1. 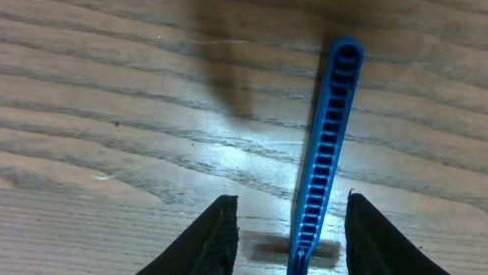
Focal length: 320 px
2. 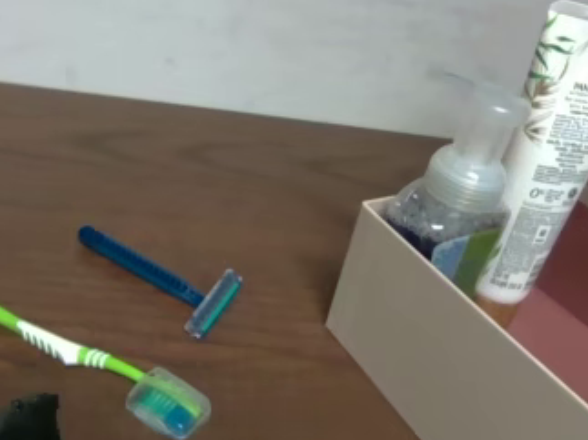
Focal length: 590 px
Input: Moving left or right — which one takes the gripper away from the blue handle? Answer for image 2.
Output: Right
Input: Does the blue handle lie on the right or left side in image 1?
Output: Right
